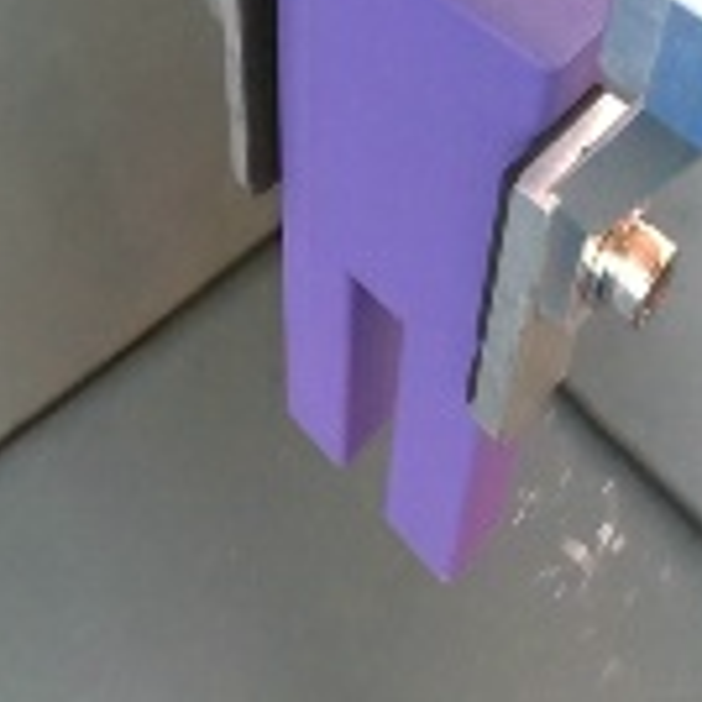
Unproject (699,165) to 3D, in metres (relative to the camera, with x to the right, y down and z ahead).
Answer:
(0.139, -0.055, 0.334)

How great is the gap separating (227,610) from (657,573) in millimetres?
167

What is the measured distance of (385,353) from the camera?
188 millimetres

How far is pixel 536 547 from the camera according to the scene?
0.322m

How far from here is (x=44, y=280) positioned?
0.328 m

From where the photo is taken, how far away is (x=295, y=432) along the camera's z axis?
0.341 meters

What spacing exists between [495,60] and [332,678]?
21.1 cm

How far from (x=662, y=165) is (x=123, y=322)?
282mm

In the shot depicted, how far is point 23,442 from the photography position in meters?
0.329

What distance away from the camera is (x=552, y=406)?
0.356m

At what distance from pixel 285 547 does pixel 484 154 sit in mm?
210

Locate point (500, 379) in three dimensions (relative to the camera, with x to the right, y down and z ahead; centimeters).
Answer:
(2.4, 0.4, 13.1)

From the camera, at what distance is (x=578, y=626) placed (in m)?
0.306

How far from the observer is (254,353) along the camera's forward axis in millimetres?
360

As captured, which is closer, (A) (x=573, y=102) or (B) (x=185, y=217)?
(A) (x=573, y=102)

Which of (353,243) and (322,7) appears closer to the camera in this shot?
(322,7)

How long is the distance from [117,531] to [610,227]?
0.251 meters

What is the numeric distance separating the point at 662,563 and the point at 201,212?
8.75 inches

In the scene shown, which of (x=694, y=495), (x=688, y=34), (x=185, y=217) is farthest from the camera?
(x=185, y=217)

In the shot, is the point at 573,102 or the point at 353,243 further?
the point at 353,243

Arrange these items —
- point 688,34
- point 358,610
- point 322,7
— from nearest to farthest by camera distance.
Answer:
1. point 688,34
2. point 322,7
3. point 358,610

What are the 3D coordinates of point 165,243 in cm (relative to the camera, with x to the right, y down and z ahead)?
(-8.0, -3.4, 35.6)

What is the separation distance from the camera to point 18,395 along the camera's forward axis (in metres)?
0.324
